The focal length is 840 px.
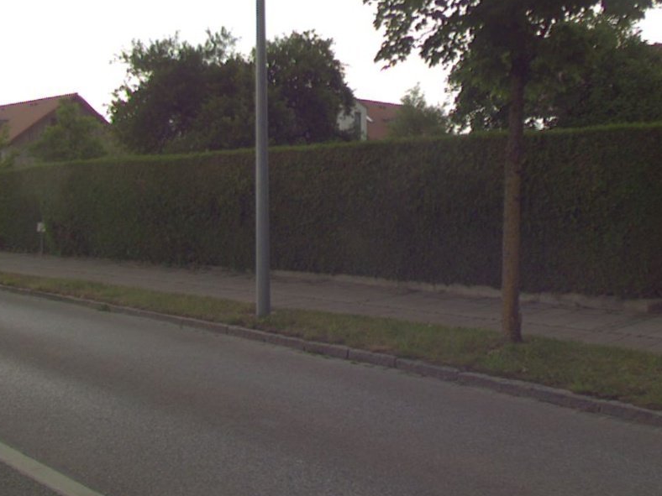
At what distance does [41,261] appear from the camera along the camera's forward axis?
18.1m

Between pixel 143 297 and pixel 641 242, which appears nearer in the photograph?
pixel 641 242

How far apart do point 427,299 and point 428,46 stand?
4.62 metres

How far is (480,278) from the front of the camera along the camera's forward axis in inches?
459

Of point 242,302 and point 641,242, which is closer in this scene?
point 641,242

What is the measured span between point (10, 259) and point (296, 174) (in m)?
8.46

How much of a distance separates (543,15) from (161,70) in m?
18.4

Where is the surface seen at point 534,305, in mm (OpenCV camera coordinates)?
(2556, 693, 10810)

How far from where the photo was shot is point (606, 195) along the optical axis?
10268mm

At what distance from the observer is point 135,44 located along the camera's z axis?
24.8m

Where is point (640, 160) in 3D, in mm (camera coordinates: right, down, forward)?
(3664, -1022, 10088)

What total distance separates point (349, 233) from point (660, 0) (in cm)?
692

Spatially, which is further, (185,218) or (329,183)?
(185,218)

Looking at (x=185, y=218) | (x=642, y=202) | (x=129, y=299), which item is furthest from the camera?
(x=185, y=218)

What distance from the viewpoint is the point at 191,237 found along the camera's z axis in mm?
15211

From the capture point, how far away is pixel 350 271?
1317cm

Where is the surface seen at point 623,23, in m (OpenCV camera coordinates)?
(2.51, -1.88, 7.19)

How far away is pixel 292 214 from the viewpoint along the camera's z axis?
1351cm

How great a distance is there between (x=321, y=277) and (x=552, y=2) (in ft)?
23.9

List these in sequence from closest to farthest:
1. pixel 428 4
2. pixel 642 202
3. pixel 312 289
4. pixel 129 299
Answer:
pixel 428 4, pixel 642 202, pixel 129 299, pixel 312 289

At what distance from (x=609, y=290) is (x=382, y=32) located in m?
4.82

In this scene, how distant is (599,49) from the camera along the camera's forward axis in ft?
23.6

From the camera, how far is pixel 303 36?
25.7 meters
